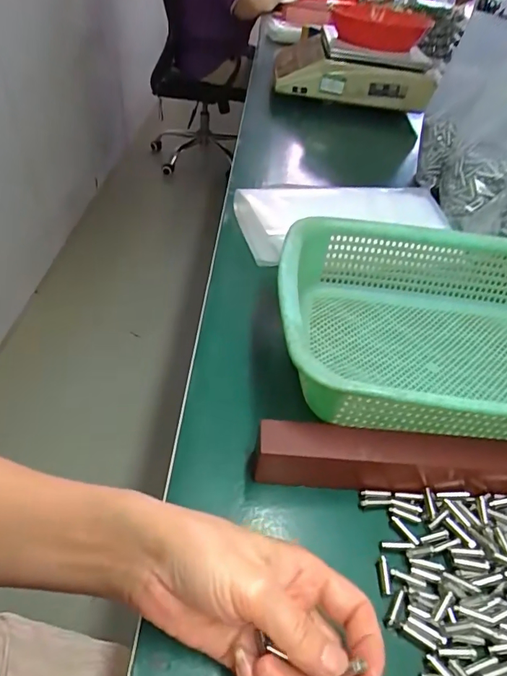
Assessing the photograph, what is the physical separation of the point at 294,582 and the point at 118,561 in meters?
0.087

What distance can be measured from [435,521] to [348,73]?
0.892 metres

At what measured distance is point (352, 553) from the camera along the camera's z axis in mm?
279

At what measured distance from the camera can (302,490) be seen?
0.301 m

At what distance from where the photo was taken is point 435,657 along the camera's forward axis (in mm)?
234

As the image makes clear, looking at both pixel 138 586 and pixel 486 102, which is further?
pixel 486 102

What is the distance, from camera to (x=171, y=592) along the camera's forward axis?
20.7 cm

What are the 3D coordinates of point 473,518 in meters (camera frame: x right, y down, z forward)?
(0.144, 0.118, 0.289)

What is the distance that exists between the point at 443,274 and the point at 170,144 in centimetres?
249.3

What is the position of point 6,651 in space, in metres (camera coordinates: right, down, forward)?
(-0.198, 0.251, 0.355)

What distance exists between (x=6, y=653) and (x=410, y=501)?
1.114 feet

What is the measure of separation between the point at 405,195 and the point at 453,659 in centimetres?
52.0

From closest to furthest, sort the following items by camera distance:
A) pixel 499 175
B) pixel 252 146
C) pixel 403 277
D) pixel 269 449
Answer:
pixel 269 449 < pixel 403 277 < pixel 499 175 < pixel 252 146

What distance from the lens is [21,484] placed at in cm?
25.0

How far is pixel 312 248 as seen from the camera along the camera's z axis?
42.6 centimetres

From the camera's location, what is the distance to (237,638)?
0.706ft

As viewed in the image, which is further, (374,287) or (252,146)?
(252,146)

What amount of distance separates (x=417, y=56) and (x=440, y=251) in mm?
664

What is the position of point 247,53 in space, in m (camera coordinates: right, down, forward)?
(-0.027, -1.241, 1.926)

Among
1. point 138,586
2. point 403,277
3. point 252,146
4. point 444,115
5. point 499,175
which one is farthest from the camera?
point 252,146

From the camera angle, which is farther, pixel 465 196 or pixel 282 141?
pixel 282 141

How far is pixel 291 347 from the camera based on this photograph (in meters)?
0.287

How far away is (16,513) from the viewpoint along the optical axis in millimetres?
239
